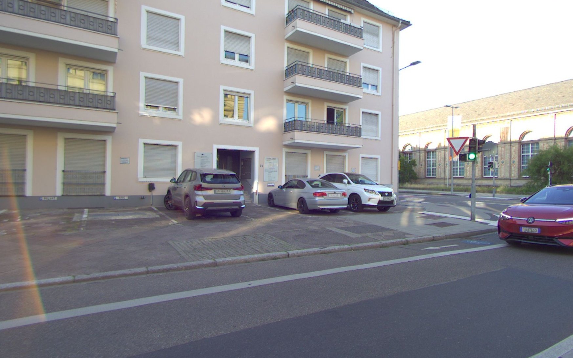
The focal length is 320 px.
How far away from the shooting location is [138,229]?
8.32 m

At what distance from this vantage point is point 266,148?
1639 centimetres

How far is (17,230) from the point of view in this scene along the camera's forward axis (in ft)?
25.1

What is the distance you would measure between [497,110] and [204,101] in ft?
152

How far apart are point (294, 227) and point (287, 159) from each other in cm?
820

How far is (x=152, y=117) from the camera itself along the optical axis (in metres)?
13.6

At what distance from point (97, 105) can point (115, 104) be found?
4.40 ft

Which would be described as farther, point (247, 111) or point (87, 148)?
point (247, 111)

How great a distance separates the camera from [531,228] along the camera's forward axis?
25.2 ft

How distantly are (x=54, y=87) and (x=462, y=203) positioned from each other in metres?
21.8

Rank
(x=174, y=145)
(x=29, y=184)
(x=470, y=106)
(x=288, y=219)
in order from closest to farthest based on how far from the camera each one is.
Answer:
1. (x=288, y=219)
2. (x=29, y=184)
3. (x=174, y=145)
4. (x=470, y=106)

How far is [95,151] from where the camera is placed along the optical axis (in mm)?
12629

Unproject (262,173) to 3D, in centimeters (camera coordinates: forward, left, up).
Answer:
(1632, 118, 26)

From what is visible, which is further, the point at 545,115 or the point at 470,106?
the point at 470,106

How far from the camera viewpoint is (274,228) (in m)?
9.06

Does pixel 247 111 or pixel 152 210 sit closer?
pixel 152 210

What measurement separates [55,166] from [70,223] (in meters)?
4.46

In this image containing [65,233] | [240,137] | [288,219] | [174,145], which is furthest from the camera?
[240,137]

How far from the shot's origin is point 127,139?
13.1 m

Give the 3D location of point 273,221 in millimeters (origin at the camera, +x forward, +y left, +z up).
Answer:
(10090, 407, -1262)

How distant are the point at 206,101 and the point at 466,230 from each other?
1149 centimetres

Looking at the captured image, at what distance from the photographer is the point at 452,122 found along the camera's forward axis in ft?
148

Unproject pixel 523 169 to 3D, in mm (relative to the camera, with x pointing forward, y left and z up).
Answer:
(37290, -27273, 1055)
